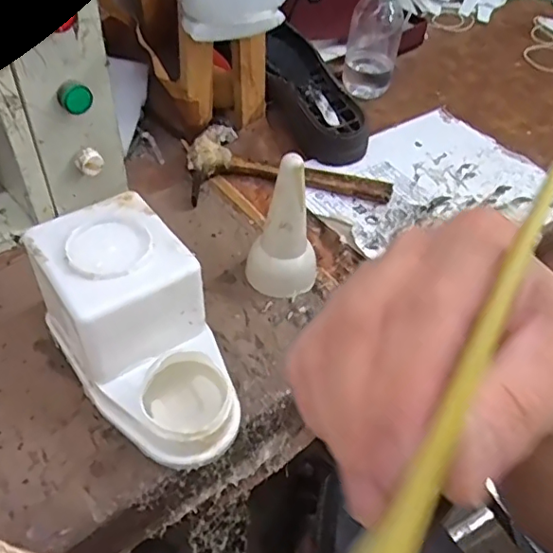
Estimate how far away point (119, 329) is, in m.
0.393
